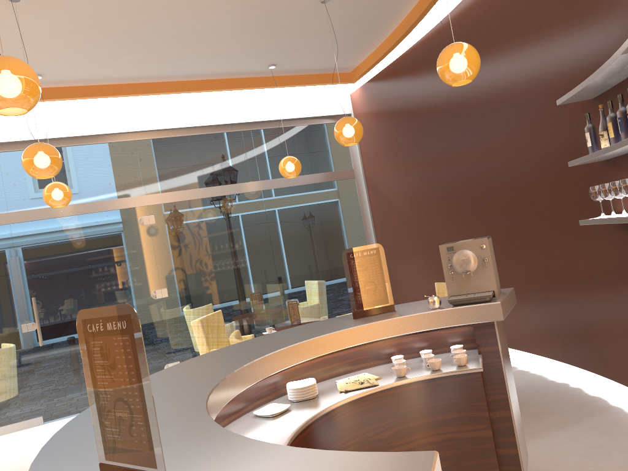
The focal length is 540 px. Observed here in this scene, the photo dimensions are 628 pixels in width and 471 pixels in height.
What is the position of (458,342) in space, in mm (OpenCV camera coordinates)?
(831, 616, 3129)

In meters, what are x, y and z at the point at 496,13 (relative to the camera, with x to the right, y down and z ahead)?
(1.71, -2.08, 5.09)

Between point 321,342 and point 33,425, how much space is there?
5427 mm

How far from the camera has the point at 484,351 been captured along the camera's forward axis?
2.97 m

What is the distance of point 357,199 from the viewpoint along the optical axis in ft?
27.9

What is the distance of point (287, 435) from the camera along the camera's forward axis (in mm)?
2226

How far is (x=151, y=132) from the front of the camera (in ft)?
24.4

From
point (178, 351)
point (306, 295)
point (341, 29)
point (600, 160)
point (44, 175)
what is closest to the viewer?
point (600, 160)

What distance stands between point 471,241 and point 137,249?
5296 millimetres

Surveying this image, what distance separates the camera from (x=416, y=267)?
24.8 feet

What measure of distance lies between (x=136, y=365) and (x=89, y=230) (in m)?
6.38

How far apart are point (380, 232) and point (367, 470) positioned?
7.30 meters

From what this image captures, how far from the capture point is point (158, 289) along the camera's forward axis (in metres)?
7.30

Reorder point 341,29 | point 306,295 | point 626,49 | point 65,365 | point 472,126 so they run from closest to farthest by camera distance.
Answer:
point 626,49
point 472,126
point 341,29
point 65,365
point 306,295

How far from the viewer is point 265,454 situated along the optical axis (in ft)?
4.22

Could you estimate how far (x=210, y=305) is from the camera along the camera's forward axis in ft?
24.7

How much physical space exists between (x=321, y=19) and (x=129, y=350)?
18.0ft

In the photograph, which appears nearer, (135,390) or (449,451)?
(135,390)

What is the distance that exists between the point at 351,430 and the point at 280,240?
550 cm

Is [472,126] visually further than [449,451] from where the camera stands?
Yes

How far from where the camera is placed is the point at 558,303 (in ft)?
16.1

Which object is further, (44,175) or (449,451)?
(44,175)

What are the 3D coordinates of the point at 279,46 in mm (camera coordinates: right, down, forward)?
(-418, -2272, 6554)
